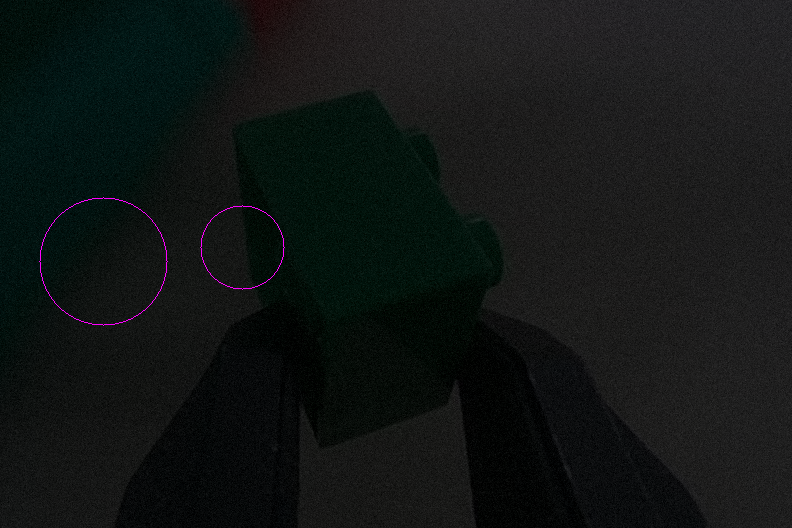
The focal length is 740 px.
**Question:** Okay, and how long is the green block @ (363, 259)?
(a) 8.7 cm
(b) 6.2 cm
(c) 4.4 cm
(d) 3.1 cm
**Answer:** c

